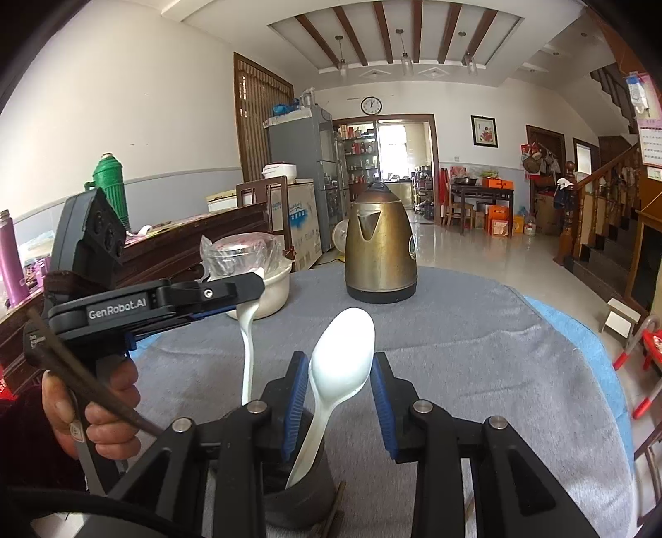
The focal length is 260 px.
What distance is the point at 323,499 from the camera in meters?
0.148

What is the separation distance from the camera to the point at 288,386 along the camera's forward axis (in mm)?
92

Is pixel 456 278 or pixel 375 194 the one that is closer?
pixel 375 194

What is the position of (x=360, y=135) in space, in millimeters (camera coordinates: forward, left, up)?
(3950, -445, 2823)

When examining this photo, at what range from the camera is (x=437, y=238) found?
3275 millimetres

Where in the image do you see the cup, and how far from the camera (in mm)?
(302, 493), 123 mm

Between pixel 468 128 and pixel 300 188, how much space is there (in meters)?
3.404

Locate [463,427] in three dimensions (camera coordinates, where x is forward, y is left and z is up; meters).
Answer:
(0.068, -0.043, -0.045)

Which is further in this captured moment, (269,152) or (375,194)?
(269,152)

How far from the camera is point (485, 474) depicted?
2.04 inches

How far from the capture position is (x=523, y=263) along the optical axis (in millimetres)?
2240

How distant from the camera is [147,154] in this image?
1.196 metres

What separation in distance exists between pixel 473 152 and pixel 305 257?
3.579m

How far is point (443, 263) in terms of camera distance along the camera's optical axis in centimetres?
238.6

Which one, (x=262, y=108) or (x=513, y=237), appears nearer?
(x=262, y=108)

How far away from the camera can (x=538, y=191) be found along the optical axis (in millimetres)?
3281

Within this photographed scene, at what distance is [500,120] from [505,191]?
155.8 centimetres

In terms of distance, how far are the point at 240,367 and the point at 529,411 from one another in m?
0.412
